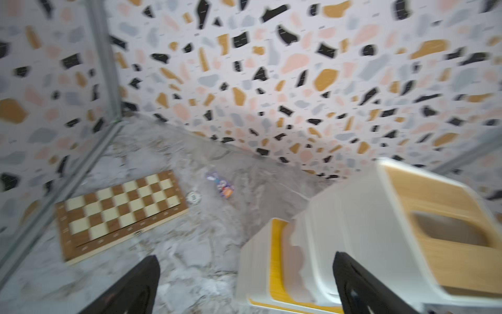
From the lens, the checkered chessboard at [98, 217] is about 379 mm away.
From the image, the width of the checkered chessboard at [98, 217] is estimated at 124 mm.
